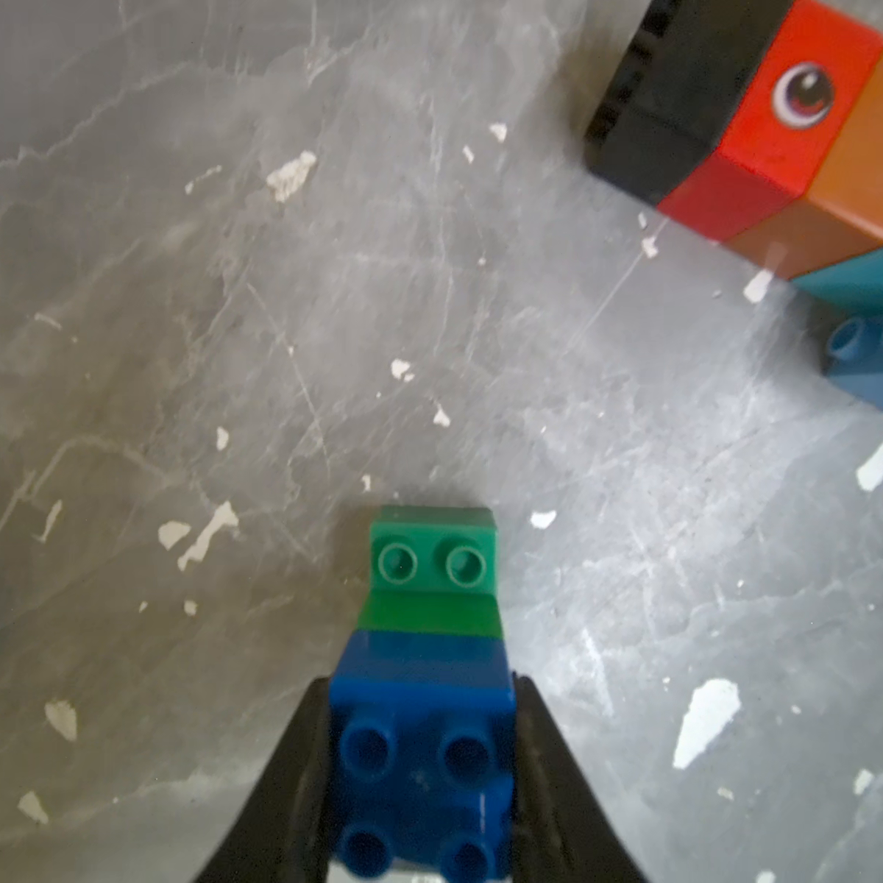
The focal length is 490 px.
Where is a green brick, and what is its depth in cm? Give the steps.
Pixel: (433, 565)
Endpoints: (371, 549), (495, 552)
Apparent size = √((495 − 371)² + (552 − 549)²) = 124 px
True size ≈ 2.9 cm
Depth = focal length × true size / apparent size = 490 × 2.9 / 124 = 11.5 cm
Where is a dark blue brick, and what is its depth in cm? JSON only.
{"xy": [420, 764], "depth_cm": 8.1}
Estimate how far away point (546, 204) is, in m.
0.132
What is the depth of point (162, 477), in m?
0.145
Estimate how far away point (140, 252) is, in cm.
14.2
